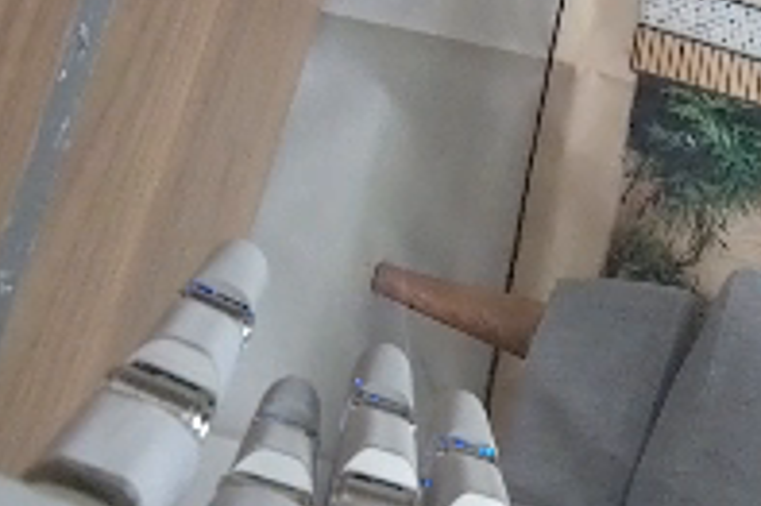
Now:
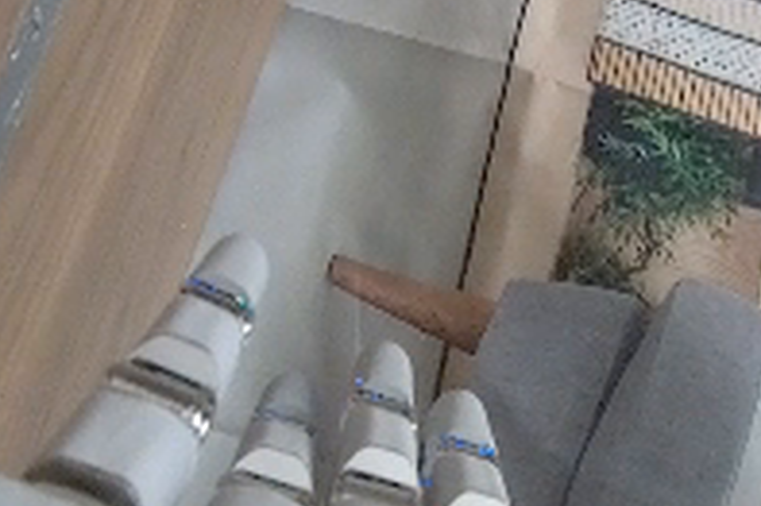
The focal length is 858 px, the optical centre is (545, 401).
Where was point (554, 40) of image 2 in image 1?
[594, 31]
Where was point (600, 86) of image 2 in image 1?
[644, 76]
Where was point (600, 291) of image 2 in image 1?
[653, 287]
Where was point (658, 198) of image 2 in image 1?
[709, 187]
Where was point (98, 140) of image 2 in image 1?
[146, 159]
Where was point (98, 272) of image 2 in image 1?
[149, 293]
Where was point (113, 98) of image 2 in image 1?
[160, 115]
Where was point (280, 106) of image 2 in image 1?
[319, 115]
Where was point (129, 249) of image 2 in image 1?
[178, 268]
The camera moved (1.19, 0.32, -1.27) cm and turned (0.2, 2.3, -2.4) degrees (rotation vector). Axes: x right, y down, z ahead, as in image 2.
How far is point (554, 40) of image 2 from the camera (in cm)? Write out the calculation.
In image 1: (594, 31)
Lens distortion: small, but non-square pixels can throw off triangulation
Depth ≈ 51.6 cm
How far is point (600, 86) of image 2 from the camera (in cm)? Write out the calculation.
In image 1: (644, 76)
Lens distortion: small, but non-square pixels can throw off triangulation
Depth ≈ 51.8 cm
